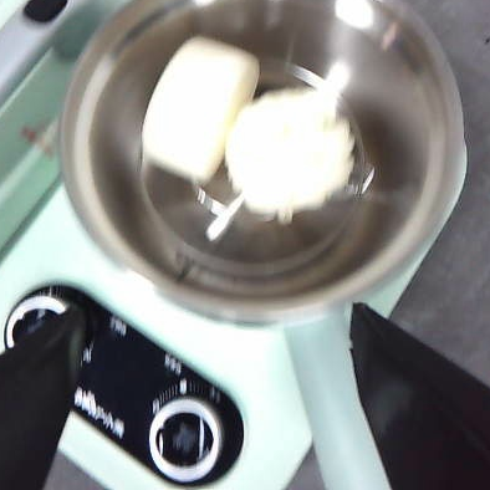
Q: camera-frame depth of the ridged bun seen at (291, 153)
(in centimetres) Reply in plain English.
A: Relative to the camera, the ridged bun seen at (291, 153) sits at a depth of 22.6cm.
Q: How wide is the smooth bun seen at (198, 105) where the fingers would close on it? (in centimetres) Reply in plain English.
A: The estimated width of the smooth bun seen at (198, 105) is 3.7cm.
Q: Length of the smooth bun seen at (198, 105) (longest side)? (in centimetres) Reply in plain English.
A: At its longest, the smooth bun seen at (198, 105) measures roughly 6.1cm.
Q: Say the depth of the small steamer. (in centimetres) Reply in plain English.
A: Relative to the camera, the small steamer sits at a depth of 22.9cm.
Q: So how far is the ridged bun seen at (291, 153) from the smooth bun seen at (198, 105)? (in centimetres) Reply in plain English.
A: The ridged bun seen at (291, 153) and the smooth bun seen at (198, 105) are 4.4cm apart.
